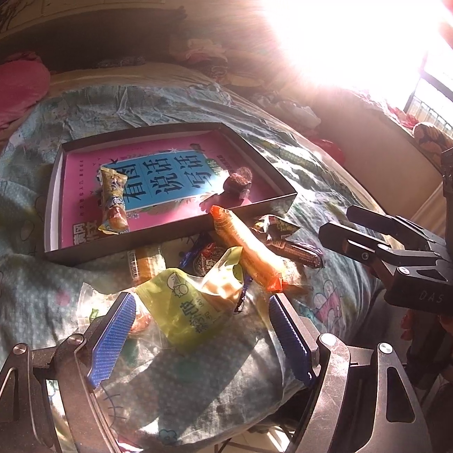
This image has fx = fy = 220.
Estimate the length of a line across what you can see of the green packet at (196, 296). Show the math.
Actual size ≈ 8.2 cm
Edge pixels: (156, 323), (240, 268)
Size in pixels = √((240 - 156)² + (323 - 268)²) = 100 px
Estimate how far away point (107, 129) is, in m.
0.380
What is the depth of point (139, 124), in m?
0.401
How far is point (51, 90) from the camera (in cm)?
67.9
